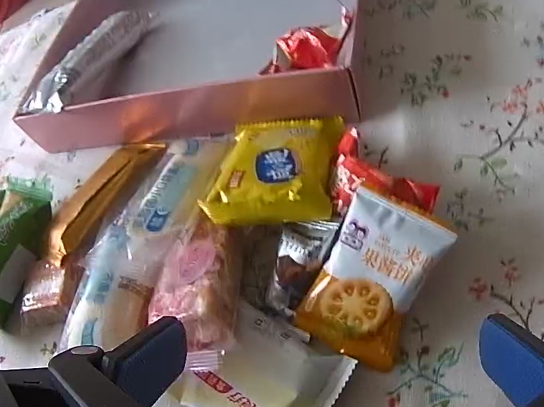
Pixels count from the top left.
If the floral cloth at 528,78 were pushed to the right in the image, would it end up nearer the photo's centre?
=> no
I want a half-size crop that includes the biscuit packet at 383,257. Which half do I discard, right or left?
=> left
